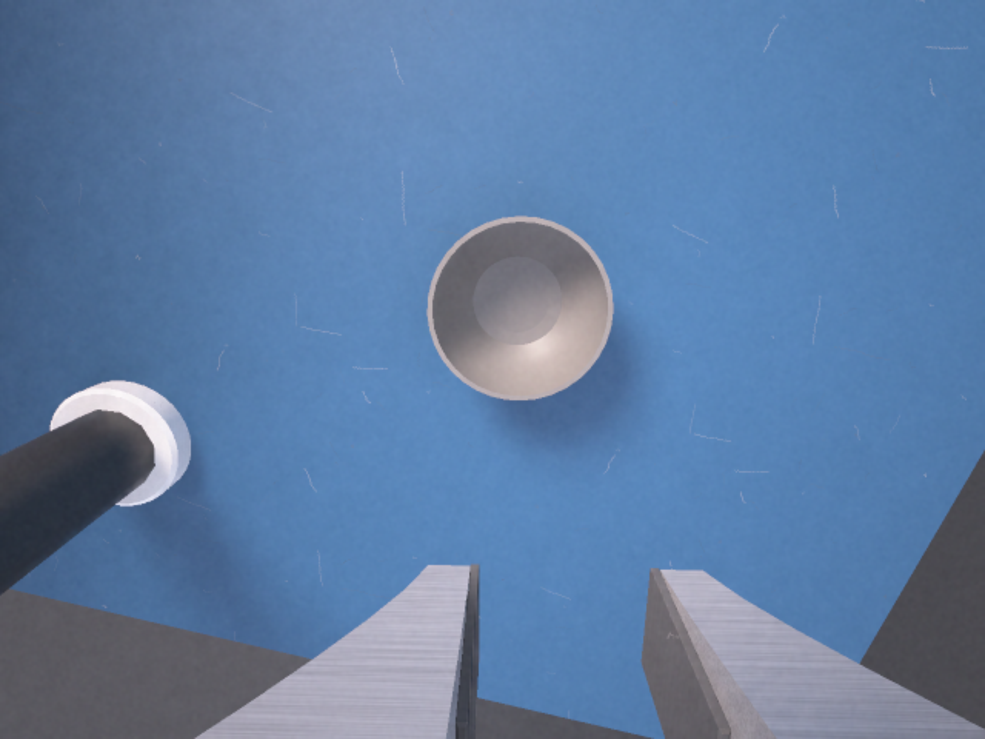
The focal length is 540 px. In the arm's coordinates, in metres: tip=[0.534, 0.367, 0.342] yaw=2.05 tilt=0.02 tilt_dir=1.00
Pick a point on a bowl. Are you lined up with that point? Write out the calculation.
Bowl: pixel (520, 308)
Spot straight below the gripper: (513, 307)
Gap right in the picture ~ 0.005 m
Gap up in the picture ~ -0.001 m
Picture right, in the arm's axes = (cos(yaw), sin(yaw)) = (cos(2.05), sin(2.05)) = (-0.461, 0.887)
Picture up, in the arm's axes = (-sin(yaw), cos(yaw)) = (-0.887, -0.461)
Move = gap right * picture right + gap up * picture up = 0.005 * (-0.461, 0.887) + (-0.001) * (-0.887, -0.461) = (-0.001, 0.005) m
New position = tip + move = (0.534, 0.367) + (-0.001, 0.005) = (0.533, 0.372) m
Length of the move = sqrt((-0.001)**2 + 0.005**2) = 0.005 m
Lined up (within 0.02 m)? 0.005 < 0.02, so yes
